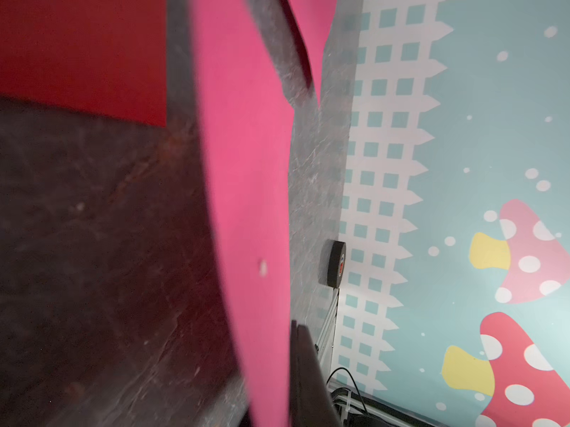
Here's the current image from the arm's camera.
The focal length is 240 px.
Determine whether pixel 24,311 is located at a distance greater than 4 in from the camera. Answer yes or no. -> No
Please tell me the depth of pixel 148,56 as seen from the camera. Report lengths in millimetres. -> 80 mm
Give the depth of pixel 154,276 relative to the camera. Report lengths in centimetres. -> 9.7 cm
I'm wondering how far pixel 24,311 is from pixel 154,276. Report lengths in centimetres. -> 3.7 cm
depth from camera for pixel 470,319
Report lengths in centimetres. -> 51.5 cm
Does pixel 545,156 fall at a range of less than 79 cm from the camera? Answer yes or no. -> Yes
